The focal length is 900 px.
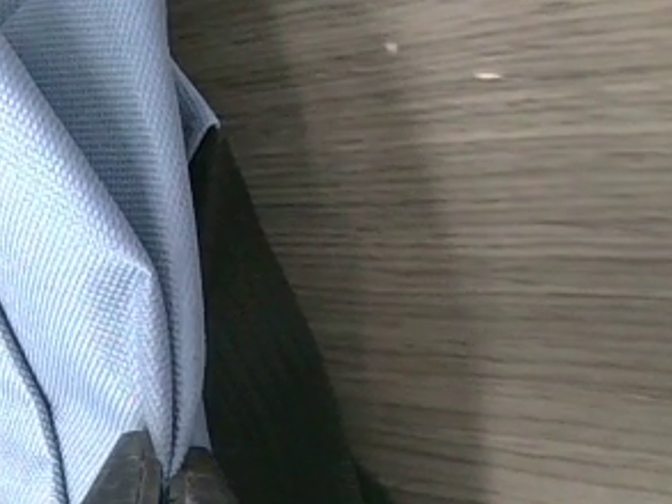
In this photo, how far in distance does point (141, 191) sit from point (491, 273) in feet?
0.24

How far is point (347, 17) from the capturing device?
7.71 inches

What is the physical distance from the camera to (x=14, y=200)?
142mm

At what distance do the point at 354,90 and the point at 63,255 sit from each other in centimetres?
8.1

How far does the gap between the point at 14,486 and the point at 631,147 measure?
5.01 inches

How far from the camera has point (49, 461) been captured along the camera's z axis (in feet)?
0.50

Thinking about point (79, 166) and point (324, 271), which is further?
point (324, 271)

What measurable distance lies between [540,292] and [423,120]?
0.136 feet

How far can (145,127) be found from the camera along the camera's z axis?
0.16 metres

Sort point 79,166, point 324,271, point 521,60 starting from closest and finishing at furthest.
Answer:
point 79,166 < point 521,60 < point 324,271

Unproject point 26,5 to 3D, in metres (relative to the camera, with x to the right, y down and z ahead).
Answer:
(-0.056, -0.045, 0.161)

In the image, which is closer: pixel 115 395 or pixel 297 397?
pixel 115 395

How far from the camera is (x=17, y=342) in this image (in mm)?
152

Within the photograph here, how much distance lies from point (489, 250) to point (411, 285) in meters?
0.02

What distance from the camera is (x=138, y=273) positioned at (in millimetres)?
141

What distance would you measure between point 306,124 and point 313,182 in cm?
1.3

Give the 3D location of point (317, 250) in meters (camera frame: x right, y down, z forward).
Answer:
(-0.005, 0.000, 0.207)

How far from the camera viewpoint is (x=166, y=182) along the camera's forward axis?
0.508 ft

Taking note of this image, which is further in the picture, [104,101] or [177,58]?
[177,58]

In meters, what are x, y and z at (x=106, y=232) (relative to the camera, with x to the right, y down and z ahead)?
(-0.036, -0.003, 0.140)

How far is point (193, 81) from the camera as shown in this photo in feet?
0.72

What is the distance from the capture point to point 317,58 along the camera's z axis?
0.659 ft

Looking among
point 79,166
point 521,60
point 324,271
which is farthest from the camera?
point 324,271
